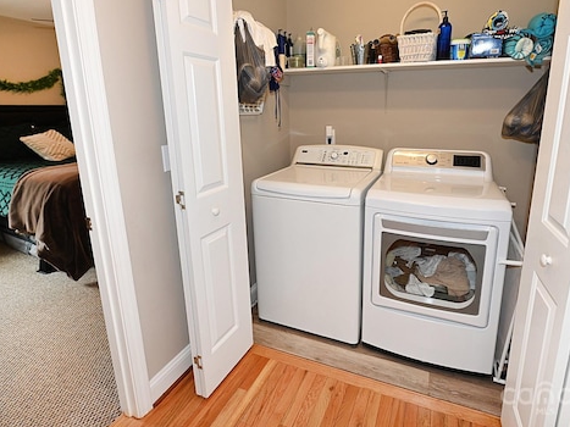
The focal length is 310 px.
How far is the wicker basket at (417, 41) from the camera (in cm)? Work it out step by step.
Edges: (424, 1), (413, 62)
Physical span ≈ 36.5 cm
Span in the image = √((424 - 413)² + (62 - 1)²) = 62 px
Depth = focal length × physical span / span in the image = 310 × 36.5 / 62 = 182.5 cm
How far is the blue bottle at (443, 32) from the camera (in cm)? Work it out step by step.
Edges: (446, 10), (442, 60)
Physical span ≈ 29.2 cm
Span in the image = √((446 - 442)² + (60 - 10)²) = 50 px
Depth = focal length × physical span / span in the image = 310 × 29.2 / 50 = 181.0 cm
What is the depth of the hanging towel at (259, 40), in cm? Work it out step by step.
Edges: (237, 10), (275, 65)
Physical span ≈ 39.4 cm
Span in the image = √((275 - 237)² + (65 - 10)²) = 67 px
Depth = focal length × physical span / span in the image = 310 × 39.4 / 67 = 182.3 cm
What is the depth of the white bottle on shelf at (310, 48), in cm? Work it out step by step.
Edges: (310, 30), (310, 67)
Physical span ≈ 25.4 cm
Span in the image = 67 - 30 = 37 px
Depth = focal length × physical span / span in the image = 310 × 25.4 / 37 = 212.8 cm
